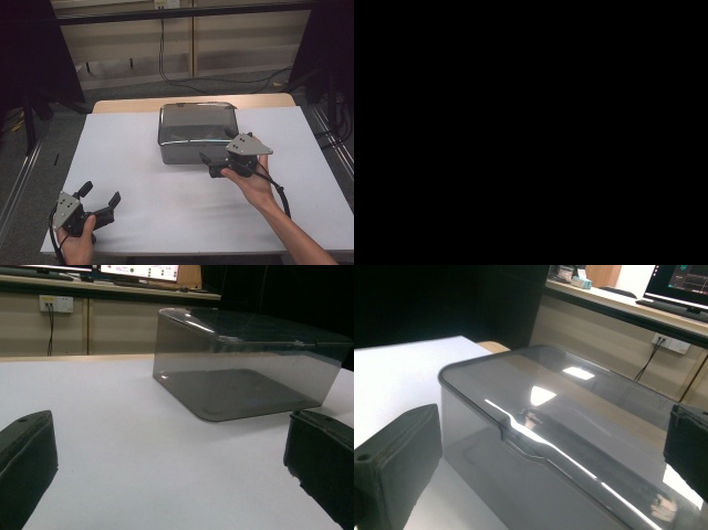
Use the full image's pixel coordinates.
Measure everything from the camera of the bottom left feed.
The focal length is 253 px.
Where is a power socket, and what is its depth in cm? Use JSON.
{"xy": [55, 304], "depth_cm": 131.8}
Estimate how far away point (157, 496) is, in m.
0.192
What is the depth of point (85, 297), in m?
1.346
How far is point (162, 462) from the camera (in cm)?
22.9
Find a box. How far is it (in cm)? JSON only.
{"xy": [246, 364], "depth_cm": 27.3}
